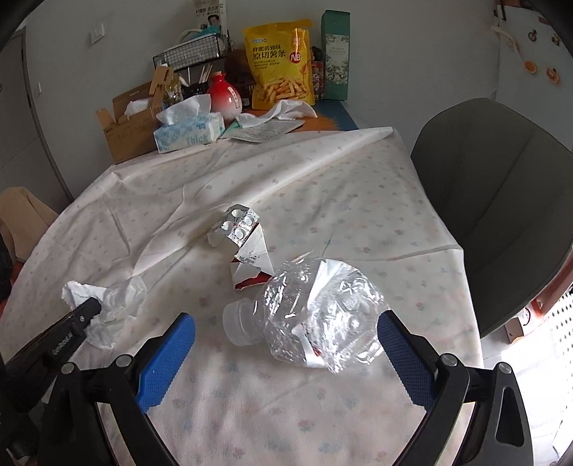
**Question:** Give the depth of the torn red-and-white carton near (251, 267) relative to the camera. Tell me briefly.
**Answer:** I'd estimate 190 mm.

**Question:** Now find how far the red-white vase near (225, 96) is from point (199, 93). Tell me briefly.
**Answer:** That's roughly 227 mm.

**Question:** I need the actual distance from the silver pill blister pack near (236, 226) to the yellow snack bag near (281, 64), not the on-screen one. Tell me briefly.
**Answer:** That's roughly 572 mm.

**Question:** Next: the white cap near (236, 324) or the green box near (336, 53), which is closer to the camera? Tell me briefly.
**Answer:** the white cap

**Question:** In terms of distance to the camera, which is greater: point (143, 252) or the blue tissue box near (190, 132)? Tell me briefly.
**Answer:** The blue tissue box near (190, 132), I'd say.

**Question:** What's the camera depth reading for the yellow snack bag near (281, 64)? Tell me briefly.
**Answer:** That's 529 mm.

**Question:** Tell me how far into the scene the red-white vase near (225, 96) sits, measured from the camera. Tell me briefly.
**Answer:** The camera is 494 mm from the red-white vase near (225, 96).

